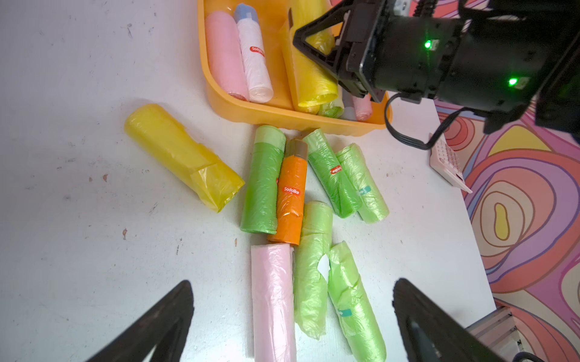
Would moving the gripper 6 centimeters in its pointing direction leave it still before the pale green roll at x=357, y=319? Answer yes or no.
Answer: yes
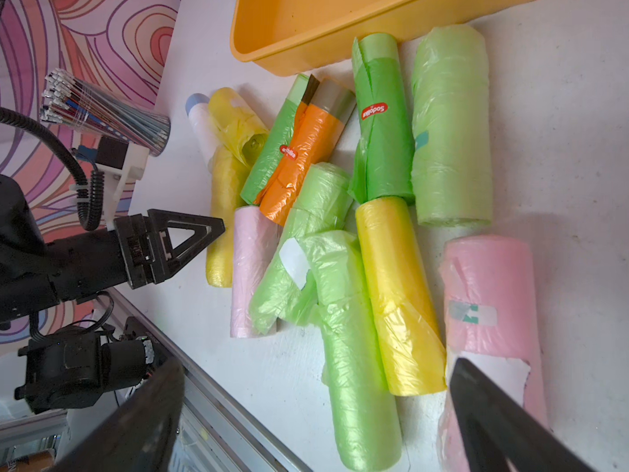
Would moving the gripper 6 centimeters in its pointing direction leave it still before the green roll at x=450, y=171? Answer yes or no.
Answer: yes
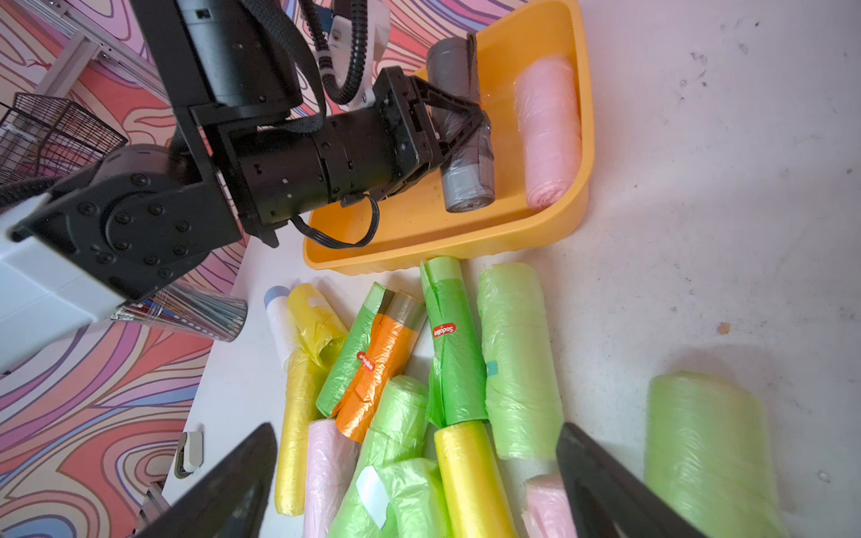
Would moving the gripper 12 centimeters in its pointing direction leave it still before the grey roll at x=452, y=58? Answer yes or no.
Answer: yes
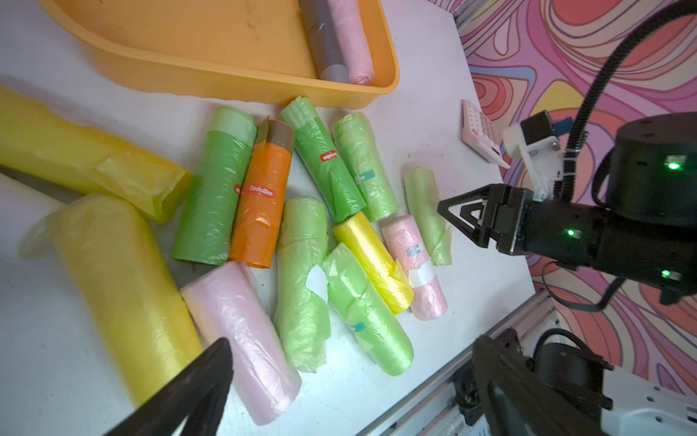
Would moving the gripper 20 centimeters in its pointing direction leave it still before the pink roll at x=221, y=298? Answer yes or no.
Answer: no
